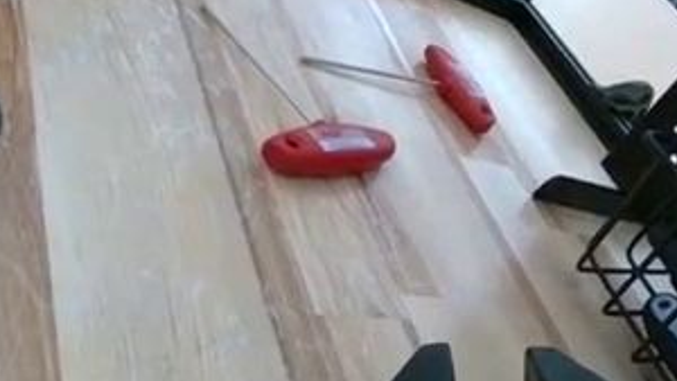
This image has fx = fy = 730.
**Question:** What depth does the camera see the spot at pixel 596,296 at, in m?
**Answer:** 0.374

**Question:** the depth at the spot at pixel 350,125, in m?
**Answer:** 0.348

**Question:** Checking: how far is the spot at pixel 576,120 from my camera right now, in m?
**Answer:** 0.552

**Question:** Order the spot at pixel 34,14 and the spot at pixel 393,341 by distance to the camera: which is closest?
**Answer:** spot at pixel 393,341

**Question:** I'd like to know the distance between the spot at pixel 393,341 and the spot at pixel 350,125. Report lengths in m.
**Answer:** 0.115

**Question:** How far away from the viewer does the spot at pixel 432,316 sit, in m?
**Answer:** 0.298

